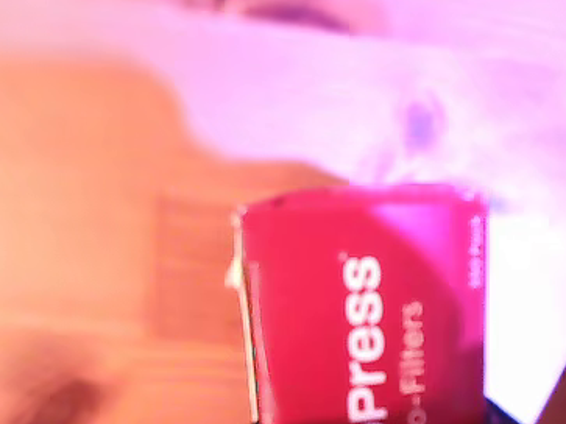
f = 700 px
### From where the camera stands, is the carton located at (365, 385) or point (502, 371) closer? Use a full sentence.
Of the carton located at (365, 385) and point (502, 371), the camera is closer to the carton located at (365, 385).

### So how far is the carton located at (365, 385) from point (487, 158)? Use a full sentence.
In the real scene, the carton located at (365, 385) and point (487, 158) are separated by 124 millimeters, point to point.

### Give me the range from the camera to point (364, 229). Use a full sentence.
The camera's distance to point (364, 229) comes out to 93 millimeters.

### Where along the depth axis is point (220, 74), counting from the camera? Use a full sentence.
Measured from the camera, point (220, 74) is 205 millimeters away.

### Give me the depth of point (540, 33). Use a full sentence.
The camera is separated from point (540, 33) by 201 millimeters.

### How far away from the viewer does point (487, 158) sit? Use a full sentence.
Point (487, 158) has a depth from the camera of 201 millimeters.

### Please report the distance between the lens and point (44, 88). Use a full sentence.
The camera is separated from point (44, 88) by 207 millimeters.

### Say how far point (364, 229) is from point (220, 74). Use a full sentence.
The segment joining point (364, 229) and point (220, 74) has a length of 122 millimeters.

